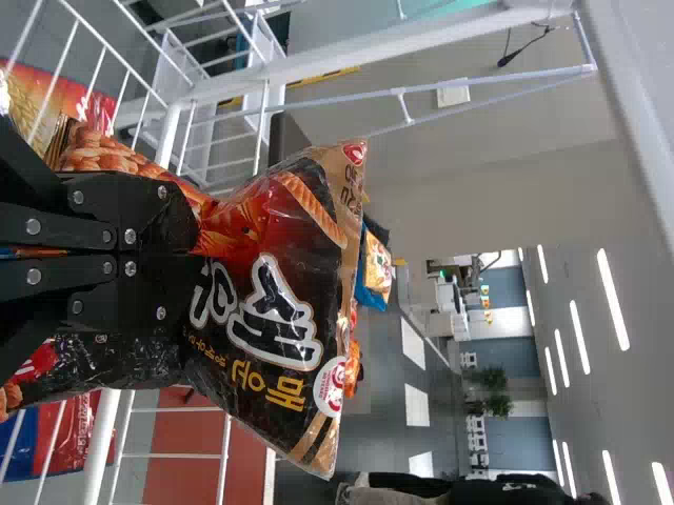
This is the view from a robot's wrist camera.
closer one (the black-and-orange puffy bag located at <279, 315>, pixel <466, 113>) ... black-and-orange puffy bag located at <279, 315>
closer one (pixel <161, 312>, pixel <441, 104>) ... pixel <161, 312>
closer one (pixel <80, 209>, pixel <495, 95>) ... pixel <80, 209>
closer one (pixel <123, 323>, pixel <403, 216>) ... pixel <123, 323>
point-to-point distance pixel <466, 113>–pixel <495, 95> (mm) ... 113
